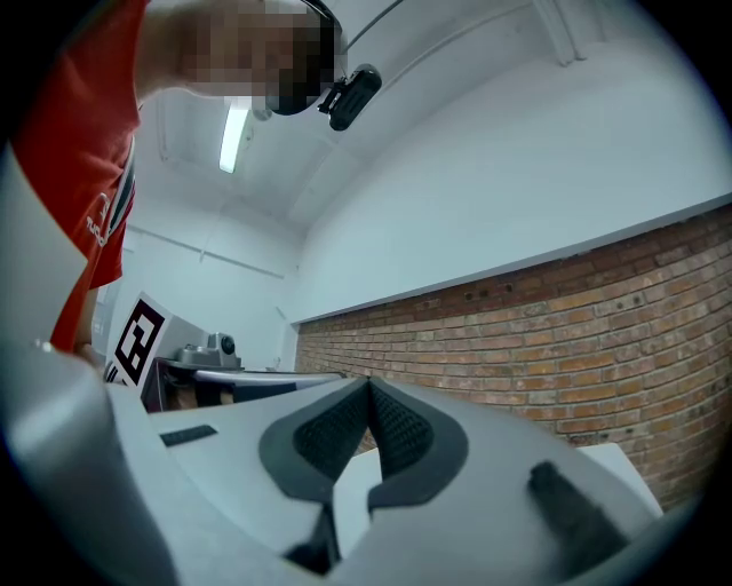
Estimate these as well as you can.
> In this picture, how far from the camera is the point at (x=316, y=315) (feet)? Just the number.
5.6
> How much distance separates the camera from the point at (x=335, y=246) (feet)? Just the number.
5.8
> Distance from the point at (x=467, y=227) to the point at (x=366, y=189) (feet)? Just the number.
4.1
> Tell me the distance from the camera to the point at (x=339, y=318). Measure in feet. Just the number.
5.4
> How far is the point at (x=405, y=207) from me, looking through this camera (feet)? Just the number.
3.6
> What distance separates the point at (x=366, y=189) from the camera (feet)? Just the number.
5.3
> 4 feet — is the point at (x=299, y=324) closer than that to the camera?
No
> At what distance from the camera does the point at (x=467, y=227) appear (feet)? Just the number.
2.4
